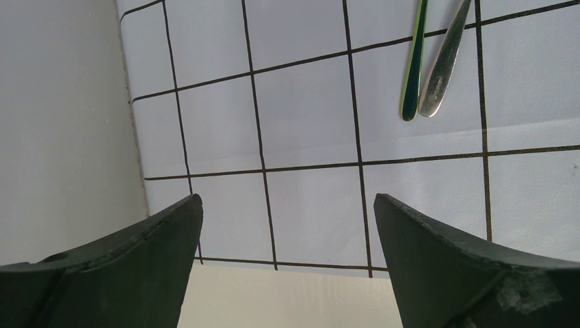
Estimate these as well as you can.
Operator: Distance of the glossy green handle near (410, 100) from the gripper fingertips? Give it in m.
Robot: 0.118
Operator: left or right of the jaws: the gridded cloth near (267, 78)
Robot: left
Operator: Along the approach direction, how far must the gripper still advance to reach the gridded cloth? Give it in m.
Robot: 0.128
